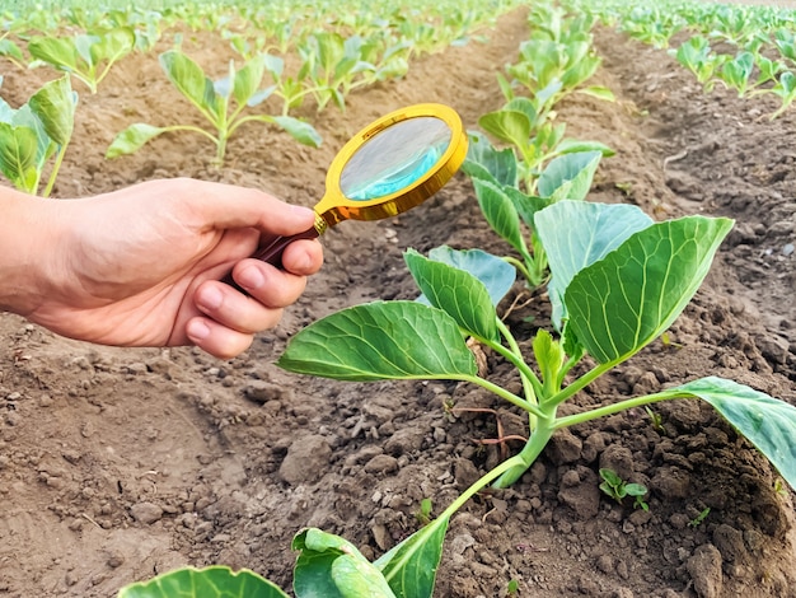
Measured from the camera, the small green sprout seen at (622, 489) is 51.0 centimetres away.
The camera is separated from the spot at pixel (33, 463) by 60.8 centimetres.
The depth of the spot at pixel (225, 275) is 59.1 centimetres.
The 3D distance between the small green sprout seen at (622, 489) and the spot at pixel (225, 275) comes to 24.6 centimetres.
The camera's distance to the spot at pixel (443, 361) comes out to 49.3 centimetres.
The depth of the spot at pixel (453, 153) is 48.6 centimetres.
